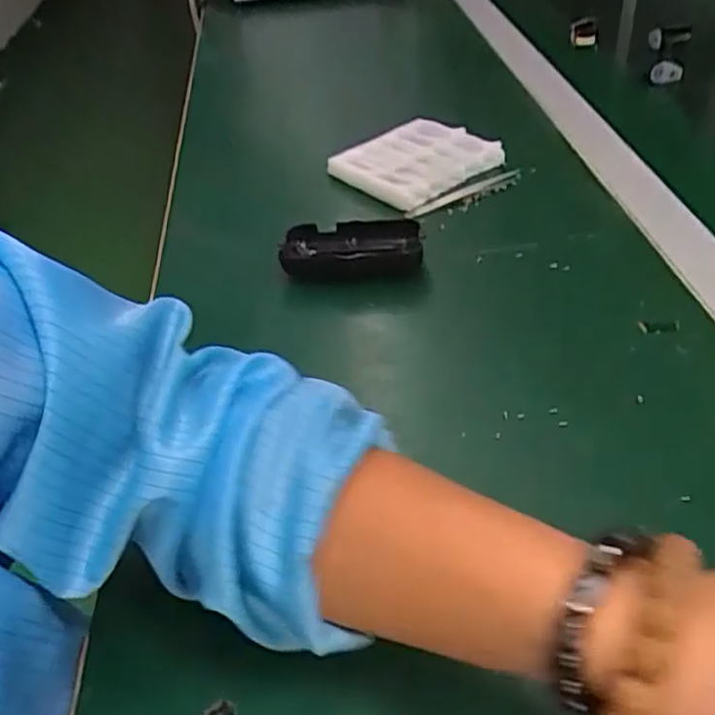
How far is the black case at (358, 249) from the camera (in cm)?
52.7
